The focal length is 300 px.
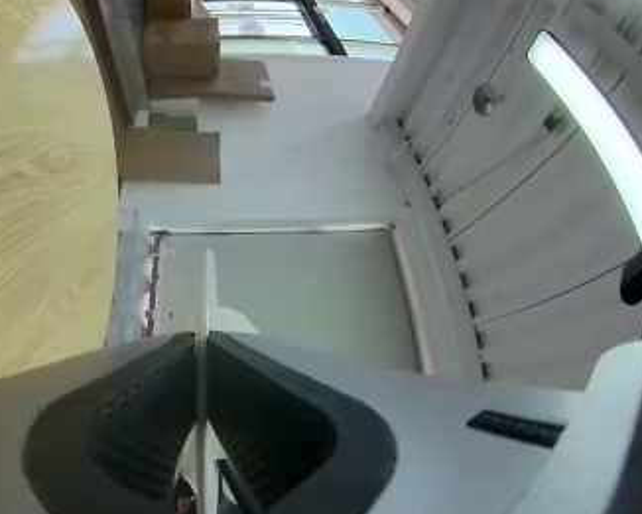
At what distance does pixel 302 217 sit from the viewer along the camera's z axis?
2.523 metres

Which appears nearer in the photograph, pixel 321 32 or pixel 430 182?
pixel 430 182

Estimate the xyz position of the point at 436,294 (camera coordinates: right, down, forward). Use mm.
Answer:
(966, 322, 2671)

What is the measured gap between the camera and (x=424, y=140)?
281.8cm

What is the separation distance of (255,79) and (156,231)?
1807 millimetres

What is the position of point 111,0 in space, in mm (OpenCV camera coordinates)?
(-1232, -1678, 1139)

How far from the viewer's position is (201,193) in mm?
2269

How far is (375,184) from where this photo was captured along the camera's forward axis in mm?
2859

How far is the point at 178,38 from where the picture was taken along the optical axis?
73.52 inches

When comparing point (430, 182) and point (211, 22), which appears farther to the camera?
point (430, 182)

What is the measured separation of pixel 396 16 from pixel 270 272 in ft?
19.395

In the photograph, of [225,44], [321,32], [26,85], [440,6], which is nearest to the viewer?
[26,85]

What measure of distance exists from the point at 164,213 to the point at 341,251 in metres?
1.520

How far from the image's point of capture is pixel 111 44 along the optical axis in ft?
4.249

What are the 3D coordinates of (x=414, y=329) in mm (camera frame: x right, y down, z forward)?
(788, 607, 2666)

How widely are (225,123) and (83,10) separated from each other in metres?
1.635

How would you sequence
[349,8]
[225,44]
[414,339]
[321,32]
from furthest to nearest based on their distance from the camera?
[349,8] > [321,32] > [225,44] > [414,339]

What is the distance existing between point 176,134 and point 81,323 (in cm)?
248.3

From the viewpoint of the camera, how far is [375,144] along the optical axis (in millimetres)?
3016

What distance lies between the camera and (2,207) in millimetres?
150

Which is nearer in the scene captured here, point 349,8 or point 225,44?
point 225,44

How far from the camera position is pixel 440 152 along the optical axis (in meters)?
2.657

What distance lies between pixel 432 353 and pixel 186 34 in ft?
11.037
